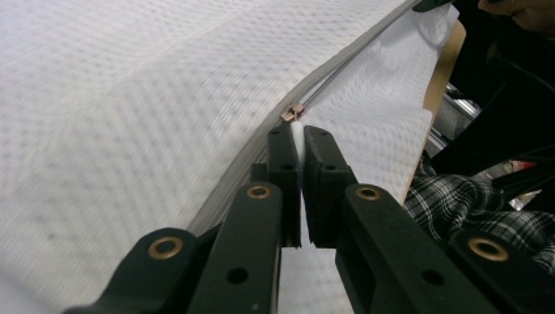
Question: What's the depth to pixel (456,198), in cm? Return JSON.
Answer: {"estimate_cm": 31.8}

Question: What's the depth to pixel (457,101), in cm? Return JSON.
Answer: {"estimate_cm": 155.9}

Question: What's the depth to pixel (367,190), in cm? Return JSON.
Answer: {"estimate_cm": 7.7}

Question: What's the depth to pixel (225,110), in cm? Return JSON.
Answer: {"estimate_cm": 14.9}

